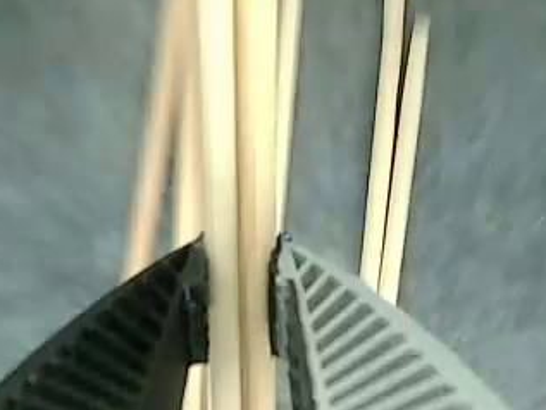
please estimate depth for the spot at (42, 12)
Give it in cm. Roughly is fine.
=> ~23 centimetres
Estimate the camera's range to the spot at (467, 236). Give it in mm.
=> ~220 millimetres
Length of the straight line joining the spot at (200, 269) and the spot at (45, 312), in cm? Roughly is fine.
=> ~14 centimetres
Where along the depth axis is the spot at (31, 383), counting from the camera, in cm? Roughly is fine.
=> ~9 centimetres
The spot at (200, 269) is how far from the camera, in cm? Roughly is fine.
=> ~13 centimetres
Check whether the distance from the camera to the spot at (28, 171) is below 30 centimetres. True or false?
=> true
